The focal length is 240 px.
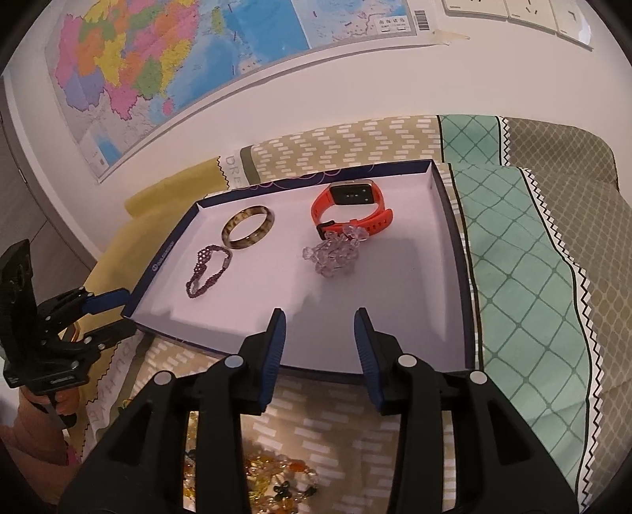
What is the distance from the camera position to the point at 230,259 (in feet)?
0.765

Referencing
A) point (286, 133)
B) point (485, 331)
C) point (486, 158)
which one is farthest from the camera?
point (286, 133)

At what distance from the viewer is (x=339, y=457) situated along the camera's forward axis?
0.096m

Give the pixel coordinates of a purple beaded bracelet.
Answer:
(207, 270)

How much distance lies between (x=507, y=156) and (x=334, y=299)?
11.41 inches

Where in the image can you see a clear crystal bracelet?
[336, 253]

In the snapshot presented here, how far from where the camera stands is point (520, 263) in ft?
0.424

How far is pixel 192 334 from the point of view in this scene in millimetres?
183

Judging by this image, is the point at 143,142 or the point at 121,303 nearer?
the point at 121,303

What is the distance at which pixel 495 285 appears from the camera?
0.427 ft

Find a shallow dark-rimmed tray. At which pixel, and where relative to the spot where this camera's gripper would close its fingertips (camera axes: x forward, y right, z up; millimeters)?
[414,283], offset (25, 64, 17)

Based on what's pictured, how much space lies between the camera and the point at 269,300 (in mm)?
184

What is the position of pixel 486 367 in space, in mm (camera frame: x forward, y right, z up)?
(101, 94, -63)

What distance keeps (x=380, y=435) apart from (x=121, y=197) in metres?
0.838

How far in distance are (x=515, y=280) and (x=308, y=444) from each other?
166 mm

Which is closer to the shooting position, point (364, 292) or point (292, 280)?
point (364, 292)

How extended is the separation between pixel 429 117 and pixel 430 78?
5.3 cm

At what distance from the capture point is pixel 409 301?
147 millimetres

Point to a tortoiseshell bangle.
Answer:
(248, 233)

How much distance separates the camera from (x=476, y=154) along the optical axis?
0.800 ft

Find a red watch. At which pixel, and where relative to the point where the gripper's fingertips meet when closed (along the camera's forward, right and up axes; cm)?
(351,208), offset (9.8, 3.0, 8.0)

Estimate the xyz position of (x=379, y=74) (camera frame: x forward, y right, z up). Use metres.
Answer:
(0.235, 0.076, 0.223)
